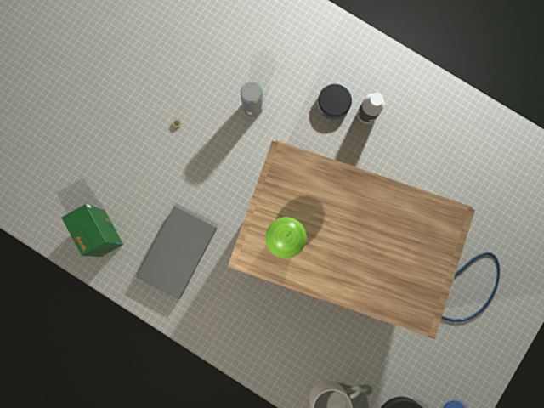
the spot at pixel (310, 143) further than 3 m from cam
Nope
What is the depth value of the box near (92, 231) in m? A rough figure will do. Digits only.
1.3
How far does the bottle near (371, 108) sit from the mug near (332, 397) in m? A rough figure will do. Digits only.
0.7
